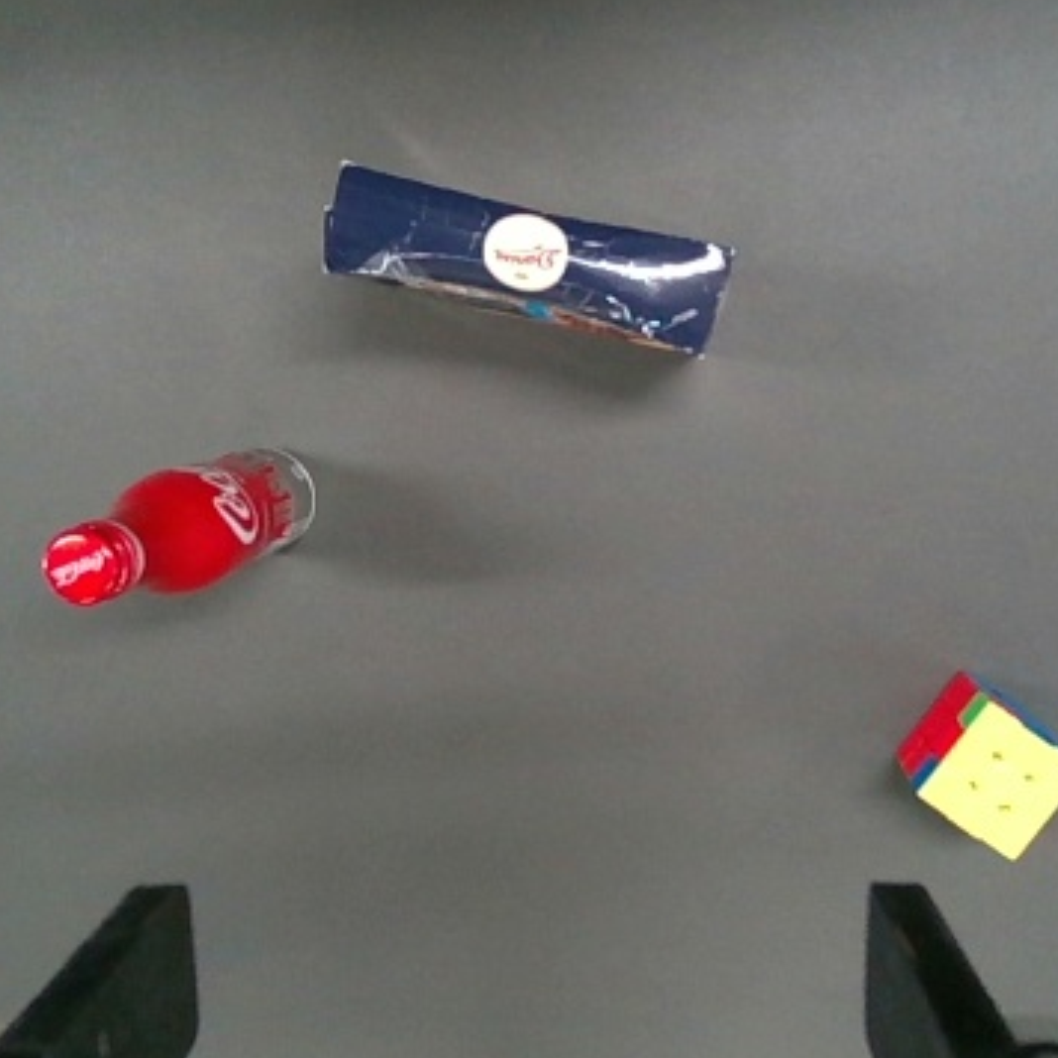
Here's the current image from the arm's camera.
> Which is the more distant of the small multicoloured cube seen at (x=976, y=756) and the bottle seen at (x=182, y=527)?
The small multicoloured cube is farther.
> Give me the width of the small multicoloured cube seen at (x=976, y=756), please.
It's about 7.2 centimeters across.
